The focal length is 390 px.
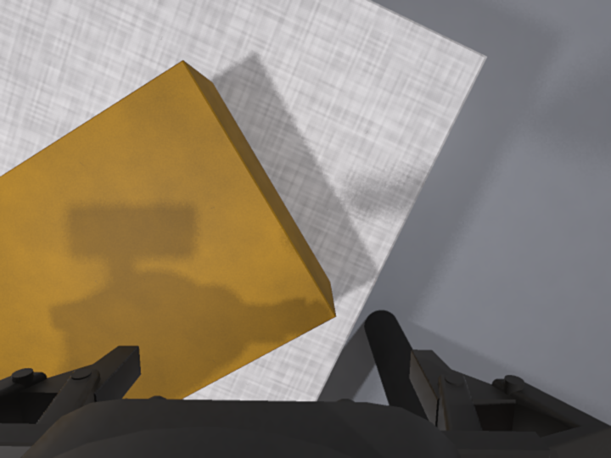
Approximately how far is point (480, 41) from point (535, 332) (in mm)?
754

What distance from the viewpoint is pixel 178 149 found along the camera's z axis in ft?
0.701

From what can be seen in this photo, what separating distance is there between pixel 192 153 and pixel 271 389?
0.199 m

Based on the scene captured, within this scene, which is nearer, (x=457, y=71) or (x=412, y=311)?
(x=457, y=71)

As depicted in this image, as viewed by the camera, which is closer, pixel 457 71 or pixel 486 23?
pixel 457 71

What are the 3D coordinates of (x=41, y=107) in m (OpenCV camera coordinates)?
(-0.185, -0.085, 0.275)

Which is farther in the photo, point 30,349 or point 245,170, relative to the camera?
point 30,349

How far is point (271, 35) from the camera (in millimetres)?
265

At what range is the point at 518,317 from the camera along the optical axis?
1.040m

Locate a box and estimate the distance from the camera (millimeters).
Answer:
(153, 246), 224 millimeters

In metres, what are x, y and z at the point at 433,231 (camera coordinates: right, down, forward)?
(0.325, 0.008, 1.000)

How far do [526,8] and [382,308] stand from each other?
0.792 m

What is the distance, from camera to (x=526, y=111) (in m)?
0.944

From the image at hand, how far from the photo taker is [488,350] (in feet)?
3.472

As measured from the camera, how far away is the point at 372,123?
0.275m

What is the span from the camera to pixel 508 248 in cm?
100.6

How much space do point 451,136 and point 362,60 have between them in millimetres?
765

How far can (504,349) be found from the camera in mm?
1057
